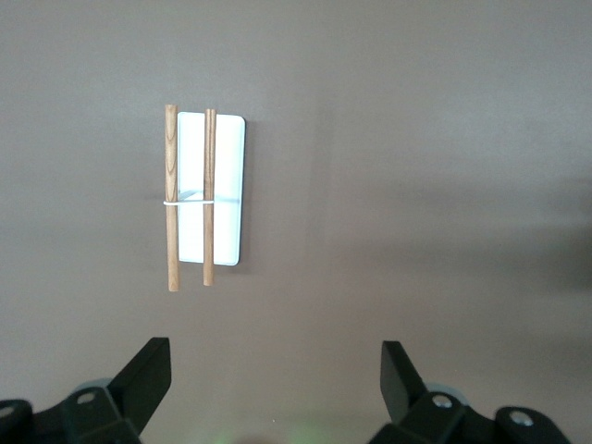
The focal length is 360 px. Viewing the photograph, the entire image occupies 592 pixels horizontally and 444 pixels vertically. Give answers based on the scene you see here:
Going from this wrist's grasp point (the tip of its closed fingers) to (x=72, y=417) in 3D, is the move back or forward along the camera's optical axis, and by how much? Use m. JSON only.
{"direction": "back", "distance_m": 0.065}

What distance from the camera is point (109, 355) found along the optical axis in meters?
0.65

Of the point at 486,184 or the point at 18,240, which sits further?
the point at 18,240

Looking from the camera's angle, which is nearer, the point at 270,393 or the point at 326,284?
the point at 326,284

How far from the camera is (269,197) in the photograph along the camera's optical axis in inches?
22.68

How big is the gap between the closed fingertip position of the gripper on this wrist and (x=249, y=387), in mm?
542

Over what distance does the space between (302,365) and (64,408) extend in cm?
57.4

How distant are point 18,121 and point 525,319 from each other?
2.928ft

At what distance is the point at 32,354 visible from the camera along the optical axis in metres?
0.65

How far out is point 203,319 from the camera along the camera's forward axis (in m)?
0.62

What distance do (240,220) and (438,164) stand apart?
0.33 metres

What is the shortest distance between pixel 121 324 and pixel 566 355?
30.62 inches

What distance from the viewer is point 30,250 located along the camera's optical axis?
608 mm

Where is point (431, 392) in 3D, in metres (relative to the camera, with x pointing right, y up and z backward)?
(0.042, -0.053, -0.113)

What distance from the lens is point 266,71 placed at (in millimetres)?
537

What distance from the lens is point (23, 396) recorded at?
669 millimetres

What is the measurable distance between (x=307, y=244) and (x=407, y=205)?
0.563 ft

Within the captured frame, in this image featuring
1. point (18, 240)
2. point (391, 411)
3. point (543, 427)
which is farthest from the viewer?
point (18, 240)

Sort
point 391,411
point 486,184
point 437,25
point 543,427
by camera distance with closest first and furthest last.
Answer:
point 543,427, point 391,411, point 437,25, point 486,184

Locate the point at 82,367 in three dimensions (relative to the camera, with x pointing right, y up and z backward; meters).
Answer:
(-0.397, -0.260, -0.652)

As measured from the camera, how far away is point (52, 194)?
58.7cm

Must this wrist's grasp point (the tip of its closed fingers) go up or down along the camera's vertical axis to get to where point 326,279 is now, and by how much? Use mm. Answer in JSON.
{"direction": "down", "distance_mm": 28}

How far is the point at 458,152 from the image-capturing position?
0.55 meters

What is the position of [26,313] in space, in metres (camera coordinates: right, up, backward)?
(-0.486, -0.155, -0.633)

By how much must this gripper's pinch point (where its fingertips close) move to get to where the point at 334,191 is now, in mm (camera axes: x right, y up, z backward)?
(67, 116, -406)

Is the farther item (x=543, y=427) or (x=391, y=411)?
(x=391, y=411)

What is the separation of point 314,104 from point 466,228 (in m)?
0.31
